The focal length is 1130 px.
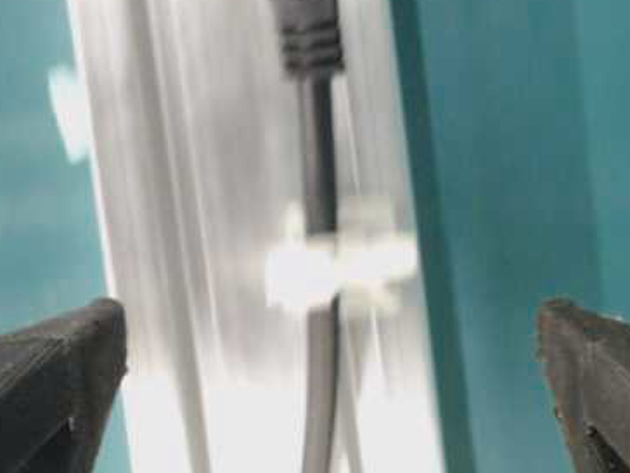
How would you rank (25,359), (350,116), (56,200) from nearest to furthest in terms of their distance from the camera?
1. (25,359)
2. (350,116)
3. (56,200)

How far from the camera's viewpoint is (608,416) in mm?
129

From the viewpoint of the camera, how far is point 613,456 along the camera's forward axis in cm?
13.1

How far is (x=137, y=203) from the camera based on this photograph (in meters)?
0.217

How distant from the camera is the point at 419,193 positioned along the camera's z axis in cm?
24.1

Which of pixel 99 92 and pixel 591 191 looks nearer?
pixel 99 92

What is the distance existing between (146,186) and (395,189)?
0.047 metres

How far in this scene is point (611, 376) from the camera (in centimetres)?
12.7

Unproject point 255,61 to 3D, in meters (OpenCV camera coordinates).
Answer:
(-0.011, -0.033, 0.215)

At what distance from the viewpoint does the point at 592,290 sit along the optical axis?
0.244 metres

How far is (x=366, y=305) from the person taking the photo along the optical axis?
0.712 feet

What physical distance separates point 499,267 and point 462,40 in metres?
0.049

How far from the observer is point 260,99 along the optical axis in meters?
0.215

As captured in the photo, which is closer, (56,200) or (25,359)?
(25,359)

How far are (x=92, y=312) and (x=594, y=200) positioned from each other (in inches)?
5.30

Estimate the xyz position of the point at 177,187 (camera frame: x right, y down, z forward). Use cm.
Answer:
(-2.6, -0.9, 21.6)

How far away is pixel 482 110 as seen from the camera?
9.55 inches

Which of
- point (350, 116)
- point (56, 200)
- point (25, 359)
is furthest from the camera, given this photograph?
point (56, 200)

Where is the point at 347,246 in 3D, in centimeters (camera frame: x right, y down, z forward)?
(0.6, 0.2, 21.1)

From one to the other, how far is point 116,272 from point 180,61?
0.042 meters

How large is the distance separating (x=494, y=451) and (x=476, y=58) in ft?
0.279

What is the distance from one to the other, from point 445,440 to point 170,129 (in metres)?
0.088

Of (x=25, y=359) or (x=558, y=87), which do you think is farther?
(x=558, y=87)
